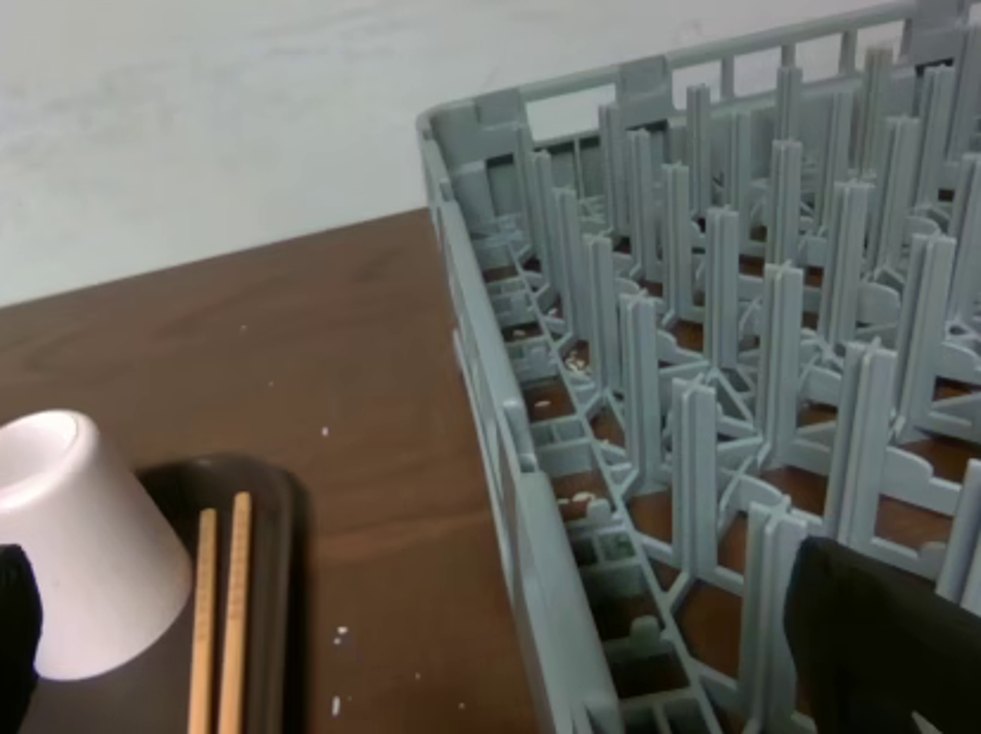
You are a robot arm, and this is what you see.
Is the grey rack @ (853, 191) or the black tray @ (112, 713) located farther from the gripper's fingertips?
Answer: the grey rack
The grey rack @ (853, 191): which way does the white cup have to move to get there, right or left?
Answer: right
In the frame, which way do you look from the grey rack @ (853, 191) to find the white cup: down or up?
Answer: down
